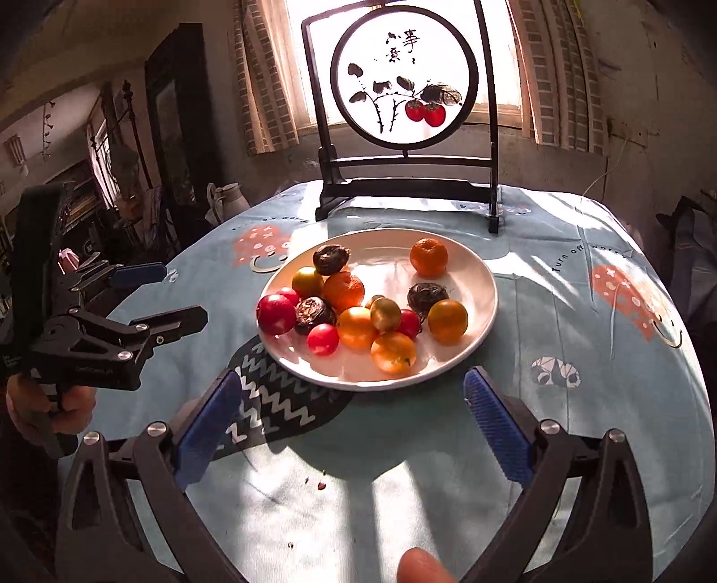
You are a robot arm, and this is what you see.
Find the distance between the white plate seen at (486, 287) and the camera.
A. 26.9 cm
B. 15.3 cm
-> A. 26.9 cm
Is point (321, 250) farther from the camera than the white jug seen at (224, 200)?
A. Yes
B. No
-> B. No
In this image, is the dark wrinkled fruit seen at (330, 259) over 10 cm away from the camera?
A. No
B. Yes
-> B. Yes
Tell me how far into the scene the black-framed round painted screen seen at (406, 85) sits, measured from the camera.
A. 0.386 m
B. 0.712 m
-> A. 0.386 m
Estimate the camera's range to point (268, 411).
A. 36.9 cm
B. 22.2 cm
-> B. 22.2 cm
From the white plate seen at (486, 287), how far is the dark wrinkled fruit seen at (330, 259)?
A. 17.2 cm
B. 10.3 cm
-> A. 17.2 cm
